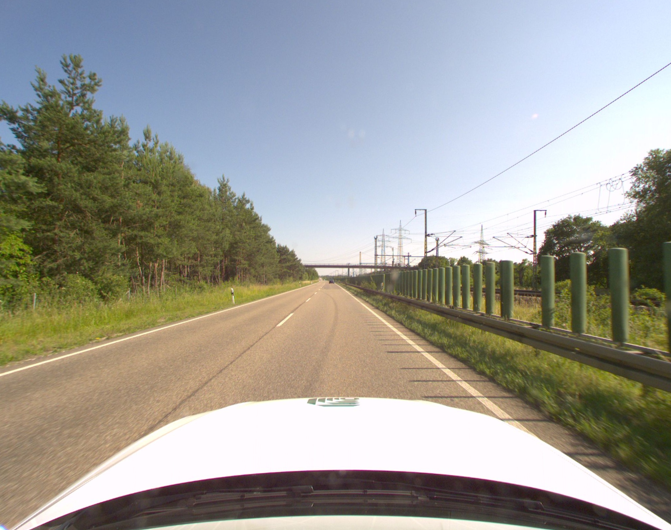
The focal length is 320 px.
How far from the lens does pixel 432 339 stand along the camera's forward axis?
24.9 feet

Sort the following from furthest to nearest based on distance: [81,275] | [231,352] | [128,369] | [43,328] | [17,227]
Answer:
[81,275], [17,227], [43,328], [231,352], [128,369]

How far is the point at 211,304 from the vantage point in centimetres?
2054

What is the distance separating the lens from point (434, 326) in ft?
29.8

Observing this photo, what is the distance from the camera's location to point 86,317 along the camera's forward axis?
34.5 feet

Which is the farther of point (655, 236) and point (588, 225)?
point (588, 225)

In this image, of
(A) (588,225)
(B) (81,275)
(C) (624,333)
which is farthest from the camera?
(A) (588,225)

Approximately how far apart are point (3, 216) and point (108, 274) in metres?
4.32

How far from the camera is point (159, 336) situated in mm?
8836

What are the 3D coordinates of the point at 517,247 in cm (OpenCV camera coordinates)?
(2406, -224, 4288)

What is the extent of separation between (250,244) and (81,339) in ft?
112

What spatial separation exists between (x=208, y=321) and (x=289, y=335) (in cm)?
499

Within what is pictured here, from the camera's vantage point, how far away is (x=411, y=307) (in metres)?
14.4

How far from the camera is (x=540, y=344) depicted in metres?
5.02

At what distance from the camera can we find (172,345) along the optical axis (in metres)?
7.53

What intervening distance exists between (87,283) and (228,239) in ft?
67.8

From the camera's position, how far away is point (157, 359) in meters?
6.12

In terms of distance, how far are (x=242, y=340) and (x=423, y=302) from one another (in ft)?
26.2

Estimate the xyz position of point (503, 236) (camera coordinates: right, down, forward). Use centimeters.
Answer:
(2295, -376, 4418)

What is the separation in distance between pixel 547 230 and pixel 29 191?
9034cm

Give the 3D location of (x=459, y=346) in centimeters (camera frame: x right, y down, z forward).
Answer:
(255, 166, 654)

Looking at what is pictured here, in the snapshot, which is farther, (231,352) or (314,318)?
(314,318)

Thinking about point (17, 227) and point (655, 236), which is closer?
point (17, 227)
